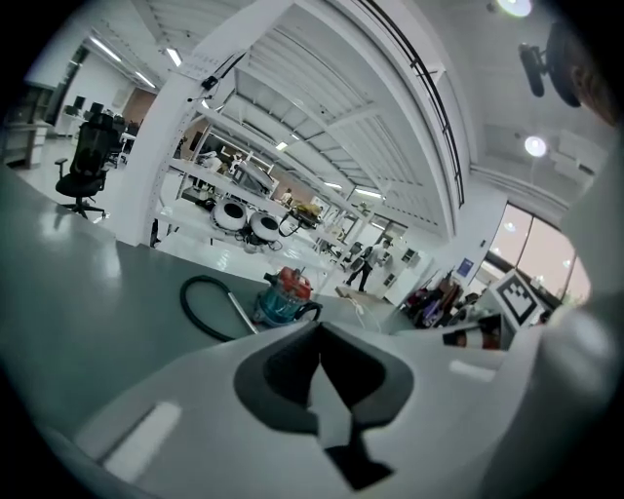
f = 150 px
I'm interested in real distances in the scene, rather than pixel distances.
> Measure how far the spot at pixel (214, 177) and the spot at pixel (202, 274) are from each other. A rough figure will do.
~77 cm
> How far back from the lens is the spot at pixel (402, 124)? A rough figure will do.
About 128 cm.
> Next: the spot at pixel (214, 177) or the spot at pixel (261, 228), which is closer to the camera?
The spot at pixel (214, 177), by the look of it.
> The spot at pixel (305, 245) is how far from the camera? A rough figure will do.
Depth: 222 cm.
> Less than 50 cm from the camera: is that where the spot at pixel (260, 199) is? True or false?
False
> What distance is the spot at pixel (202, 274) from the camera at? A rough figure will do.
Estimated at 103 cm.
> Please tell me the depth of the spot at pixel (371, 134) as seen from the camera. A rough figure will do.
About 208 cm.
